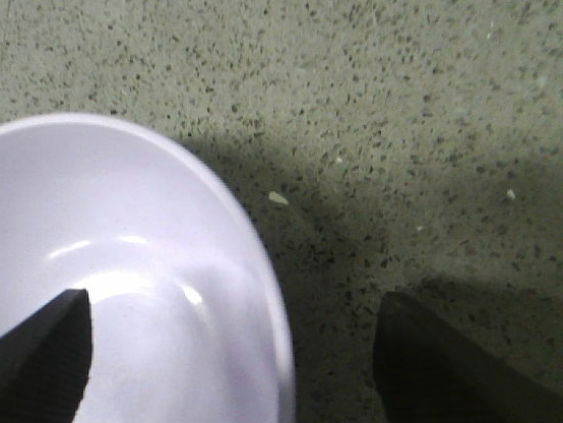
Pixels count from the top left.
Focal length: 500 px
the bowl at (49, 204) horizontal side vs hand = left
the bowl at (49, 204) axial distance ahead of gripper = 2.0 in
